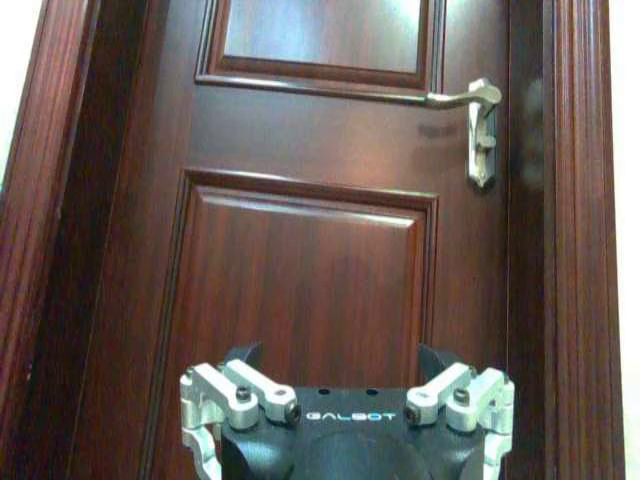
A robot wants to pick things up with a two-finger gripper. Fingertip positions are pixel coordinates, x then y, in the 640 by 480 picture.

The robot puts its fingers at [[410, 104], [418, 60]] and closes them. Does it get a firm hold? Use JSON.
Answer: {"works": false, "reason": "misses"}

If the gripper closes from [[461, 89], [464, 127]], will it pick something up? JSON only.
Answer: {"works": true}

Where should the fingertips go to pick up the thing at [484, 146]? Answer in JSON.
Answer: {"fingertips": [[463, 131], [471, 82]]}

